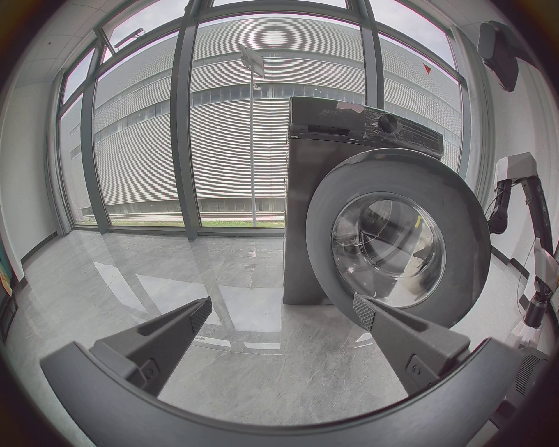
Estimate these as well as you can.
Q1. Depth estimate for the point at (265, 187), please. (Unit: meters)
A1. 1.212 meters or so.

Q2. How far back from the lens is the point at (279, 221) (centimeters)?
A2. 134.3 centimeters, roughly.

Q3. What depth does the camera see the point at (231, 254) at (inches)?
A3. Looks like 42.7 inches.

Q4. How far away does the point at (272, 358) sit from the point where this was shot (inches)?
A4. Its depth is about 18.2 inches.

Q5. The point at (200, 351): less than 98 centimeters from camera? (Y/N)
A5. Y

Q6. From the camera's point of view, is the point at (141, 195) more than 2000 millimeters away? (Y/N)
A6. N

